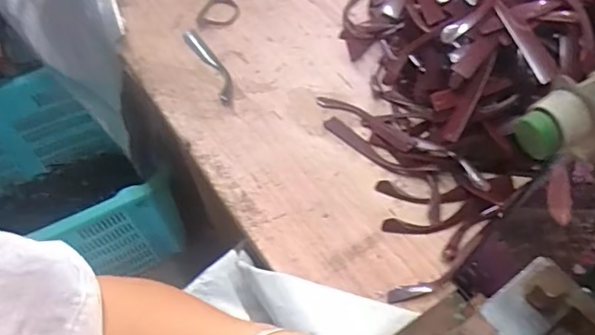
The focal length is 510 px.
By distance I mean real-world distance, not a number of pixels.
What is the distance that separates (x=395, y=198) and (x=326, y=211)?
74 millimetres

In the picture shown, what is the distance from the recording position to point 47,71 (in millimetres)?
1272

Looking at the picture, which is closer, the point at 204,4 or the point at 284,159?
the point at 284,159

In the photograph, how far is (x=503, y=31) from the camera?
0.46 meters

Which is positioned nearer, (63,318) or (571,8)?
(63,318)

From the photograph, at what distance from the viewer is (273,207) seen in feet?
1.75

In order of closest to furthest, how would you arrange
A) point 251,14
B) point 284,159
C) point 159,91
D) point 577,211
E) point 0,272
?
point 0,272 → point 577,211 → point 284,159 → point 159,91 → point 251,14

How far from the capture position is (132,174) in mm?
1520

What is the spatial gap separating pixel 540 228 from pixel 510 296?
4.49 inches

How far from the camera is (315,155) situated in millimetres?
573

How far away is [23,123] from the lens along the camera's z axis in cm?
136.9

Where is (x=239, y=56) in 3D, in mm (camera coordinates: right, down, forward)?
(-72, -142, 677)

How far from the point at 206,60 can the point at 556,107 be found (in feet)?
1.77

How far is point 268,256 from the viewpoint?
1.641 ft

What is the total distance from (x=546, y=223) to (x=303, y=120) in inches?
12.63

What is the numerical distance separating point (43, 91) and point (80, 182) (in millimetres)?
284

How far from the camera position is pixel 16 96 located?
1.32 meters

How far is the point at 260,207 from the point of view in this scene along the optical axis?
1.748ft

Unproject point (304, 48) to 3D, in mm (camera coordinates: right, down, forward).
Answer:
(12, -155, 683)

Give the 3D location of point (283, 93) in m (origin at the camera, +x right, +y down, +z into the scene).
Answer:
(-0.014, -0.089, 0.636)

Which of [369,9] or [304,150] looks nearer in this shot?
[304,150]

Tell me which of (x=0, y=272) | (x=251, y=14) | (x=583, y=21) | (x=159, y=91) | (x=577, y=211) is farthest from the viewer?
(x=251, y=14)

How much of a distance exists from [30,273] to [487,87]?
404mm
